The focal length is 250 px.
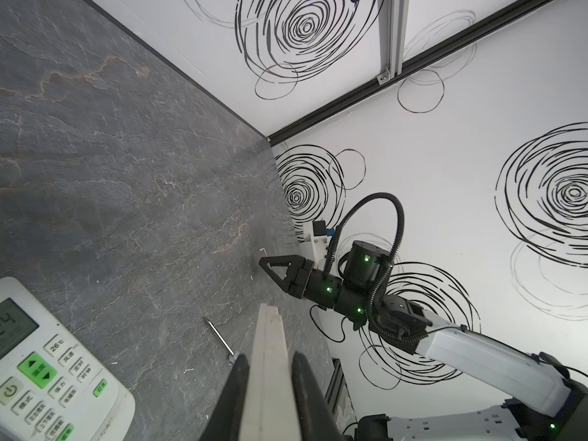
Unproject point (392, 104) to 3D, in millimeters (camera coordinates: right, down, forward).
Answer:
(295, -328, 785)

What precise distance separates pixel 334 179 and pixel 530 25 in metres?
0.591

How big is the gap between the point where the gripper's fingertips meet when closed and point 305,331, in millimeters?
579

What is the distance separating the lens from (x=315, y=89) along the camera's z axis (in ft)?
2.397

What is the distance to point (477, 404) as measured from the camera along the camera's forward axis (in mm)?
691

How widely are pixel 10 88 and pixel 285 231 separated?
0.584 m

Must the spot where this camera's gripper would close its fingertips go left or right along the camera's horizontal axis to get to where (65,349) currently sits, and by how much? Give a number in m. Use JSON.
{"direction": "left", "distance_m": 0.162}

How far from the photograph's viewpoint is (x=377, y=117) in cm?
79.7

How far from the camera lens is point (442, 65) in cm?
74.8

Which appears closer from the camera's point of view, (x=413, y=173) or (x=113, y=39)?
(x=113, y=39)

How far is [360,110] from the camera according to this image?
815mm

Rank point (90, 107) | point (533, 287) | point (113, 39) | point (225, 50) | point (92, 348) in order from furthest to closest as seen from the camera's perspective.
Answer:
point (533, 287)
point (225, 50)
point (113, 39)
point (90, 107)
point (92, 348)

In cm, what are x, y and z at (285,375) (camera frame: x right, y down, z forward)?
(-0.3, 4.7, 7.9)

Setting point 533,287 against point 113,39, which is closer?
point 113,39

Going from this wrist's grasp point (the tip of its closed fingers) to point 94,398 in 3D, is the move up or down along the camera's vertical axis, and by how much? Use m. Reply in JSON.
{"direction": "down", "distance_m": 0.076}

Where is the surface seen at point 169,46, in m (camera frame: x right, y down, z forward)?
(-0.233, -0.304, 0.445)

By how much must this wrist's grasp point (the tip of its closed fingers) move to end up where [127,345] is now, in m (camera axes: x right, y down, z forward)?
(-0.152, 0.061, 0.130)

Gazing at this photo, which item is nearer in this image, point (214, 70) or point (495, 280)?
point (214, 70)

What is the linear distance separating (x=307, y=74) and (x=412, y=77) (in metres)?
0.333

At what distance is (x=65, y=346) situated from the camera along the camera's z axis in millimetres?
168

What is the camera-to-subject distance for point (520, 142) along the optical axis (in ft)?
2.252

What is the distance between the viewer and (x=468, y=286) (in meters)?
0.706

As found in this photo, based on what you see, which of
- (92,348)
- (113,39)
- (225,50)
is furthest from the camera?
(225,50)

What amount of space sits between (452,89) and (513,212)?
348 millimetres

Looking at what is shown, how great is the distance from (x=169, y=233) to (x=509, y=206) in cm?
80.6

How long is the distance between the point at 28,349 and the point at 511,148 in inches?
37.25

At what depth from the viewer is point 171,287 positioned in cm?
29.0
